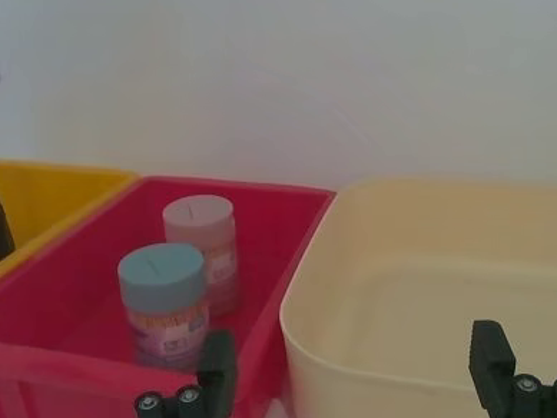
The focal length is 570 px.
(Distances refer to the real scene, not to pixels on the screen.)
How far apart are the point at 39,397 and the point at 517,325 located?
316mm

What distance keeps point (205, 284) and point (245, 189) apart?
147 mm

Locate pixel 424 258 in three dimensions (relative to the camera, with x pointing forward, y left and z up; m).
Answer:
(0.483, -0.127, -0.043)

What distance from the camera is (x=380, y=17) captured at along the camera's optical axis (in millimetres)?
477

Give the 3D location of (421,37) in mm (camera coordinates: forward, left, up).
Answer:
(473, -122, 146)

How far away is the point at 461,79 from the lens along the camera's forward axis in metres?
0.476

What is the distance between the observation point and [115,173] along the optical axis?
0.516 meters

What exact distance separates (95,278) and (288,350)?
0.211m

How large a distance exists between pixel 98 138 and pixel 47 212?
0.100 meters

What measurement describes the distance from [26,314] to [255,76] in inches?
11.16

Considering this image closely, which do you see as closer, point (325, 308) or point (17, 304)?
point (17, 304)

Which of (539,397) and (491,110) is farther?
(491,110)

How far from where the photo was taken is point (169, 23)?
0.534 m

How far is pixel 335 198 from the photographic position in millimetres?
432

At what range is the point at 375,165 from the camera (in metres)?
0.529

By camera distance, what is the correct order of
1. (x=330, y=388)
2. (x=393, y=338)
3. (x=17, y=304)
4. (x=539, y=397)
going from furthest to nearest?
(x=393, y=338), (x=17, y=304), (x=330, y=388), (x=539, y=397)

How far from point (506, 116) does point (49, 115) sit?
18.03 inches

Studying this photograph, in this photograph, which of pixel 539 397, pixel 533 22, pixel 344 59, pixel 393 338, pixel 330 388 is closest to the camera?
pixel 539 397

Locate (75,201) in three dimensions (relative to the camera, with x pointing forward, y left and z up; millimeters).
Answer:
(536, 186, 7)

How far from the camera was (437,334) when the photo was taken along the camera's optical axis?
399 millimetres

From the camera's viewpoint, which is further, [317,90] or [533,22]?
[317,90]

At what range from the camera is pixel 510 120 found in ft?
1.565

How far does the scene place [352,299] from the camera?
1.448ft
